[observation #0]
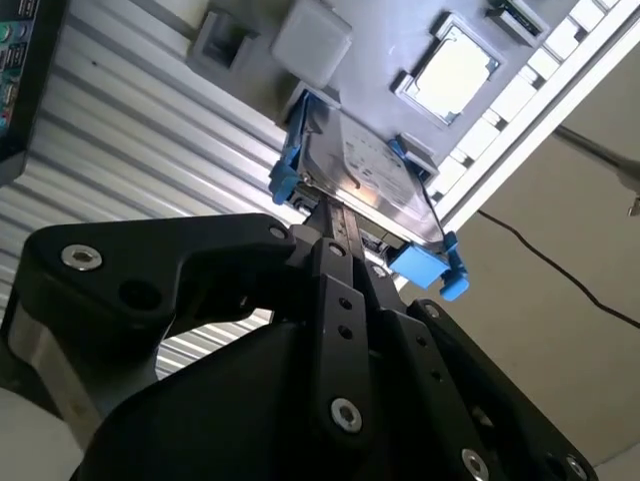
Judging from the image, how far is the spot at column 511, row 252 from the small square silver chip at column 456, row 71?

Estimated: 1240 millimeters.

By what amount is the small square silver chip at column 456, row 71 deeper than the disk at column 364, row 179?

About 62 millimeters.

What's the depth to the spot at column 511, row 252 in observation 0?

1375 millimeters from the camera.

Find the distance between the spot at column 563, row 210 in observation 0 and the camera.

About 1286 millimeters.

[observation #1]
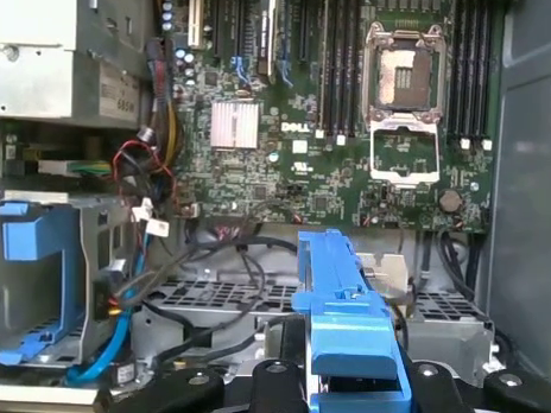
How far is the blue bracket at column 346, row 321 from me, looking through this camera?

Looks like 109 millimeters.

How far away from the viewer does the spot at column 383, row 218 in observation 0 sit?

Close to 198 millimeters.

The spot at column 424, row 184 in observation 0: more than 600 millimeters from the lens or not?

No

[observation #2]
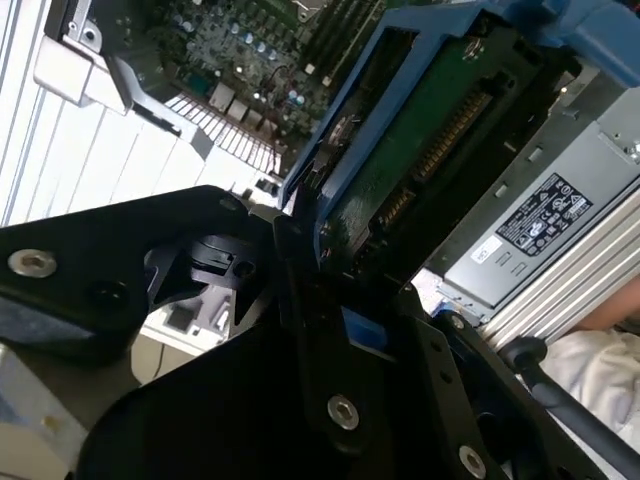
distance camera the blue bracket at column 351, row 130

Around 143 millimeters.

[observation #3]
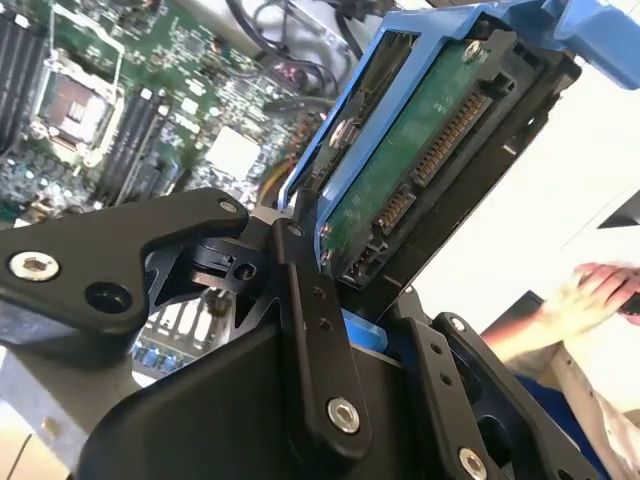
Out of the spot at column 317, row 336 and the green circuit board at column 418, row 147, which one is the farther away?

Probably the green circuit board at column 418, row 147.

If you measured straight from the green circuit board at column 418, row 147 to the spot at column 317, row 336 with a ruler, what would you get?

It's about 53 millimeters.

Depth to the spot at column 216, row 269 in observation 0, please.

The depth is 91 millimeters.

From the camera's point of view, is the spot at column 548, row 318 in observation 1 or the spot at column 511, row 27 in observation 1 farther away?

the spot at column 511, row 27 in observation 1

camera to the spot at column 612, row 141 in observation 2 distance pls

Depth: 295 millimeters.

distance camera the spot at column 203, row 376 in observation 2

Around 66 millimeters.

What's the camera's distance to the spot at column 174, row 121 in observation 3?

Its depth is about 416 millimeters.

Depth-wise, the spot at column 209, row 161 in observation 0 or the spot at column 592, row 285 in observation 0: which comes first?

The spot at column 209, row 161 in observation 0 is in front.

